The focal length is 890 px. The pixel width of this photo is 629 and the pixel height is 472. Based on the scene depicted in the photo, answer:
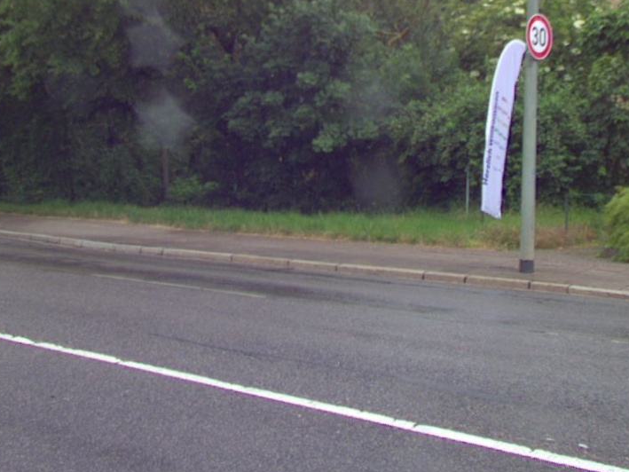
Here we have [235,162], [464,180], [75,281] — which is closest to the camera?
[75,281]

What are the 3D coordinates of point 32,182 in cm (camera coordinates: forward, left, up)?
(2673, 874, 157)

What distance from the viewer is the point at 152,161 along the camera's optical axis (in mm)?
35419

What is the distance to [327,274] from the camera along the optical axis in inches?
517

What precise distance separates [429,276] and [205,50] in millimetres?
10419

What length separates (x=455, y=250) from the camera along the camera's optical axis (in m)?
15.3

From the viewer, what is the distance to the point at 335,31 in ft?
62.7

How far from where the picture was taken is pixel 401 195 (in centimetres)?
2126

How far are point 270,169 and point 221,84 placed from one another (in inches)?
89.9

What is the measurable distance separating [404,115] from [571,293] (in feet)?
29.0

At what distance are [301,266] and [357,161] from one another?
8.32 metres

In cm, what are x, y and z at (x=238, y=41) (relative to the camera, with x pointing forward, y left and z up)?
(2092, 185, 454)

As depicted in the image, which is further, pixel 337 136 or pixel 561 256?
pixel 337 136

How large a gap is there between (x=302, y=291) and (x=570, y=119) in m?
9.35

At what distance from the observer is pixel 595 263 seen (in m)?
13.6

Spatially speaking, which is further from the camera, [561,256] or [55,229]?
[55,229]

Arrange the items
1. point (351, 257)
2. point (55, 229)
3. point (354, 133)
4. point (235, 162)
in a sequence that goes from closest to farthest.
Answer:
point (351, 257) < point (354, 133) < point (55, 229) < point (235, 162)

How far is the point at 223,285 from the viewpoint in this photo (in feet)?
36.8

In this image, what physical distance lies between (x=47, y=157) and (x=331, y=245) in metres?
13.4

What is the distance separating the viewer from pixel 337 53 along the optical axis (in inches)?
783

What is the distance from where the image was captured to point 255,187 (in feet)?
75.9

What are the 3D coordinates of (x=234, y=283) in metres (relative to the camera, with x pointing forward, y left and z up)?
(11.59, 1.05, -0.59)
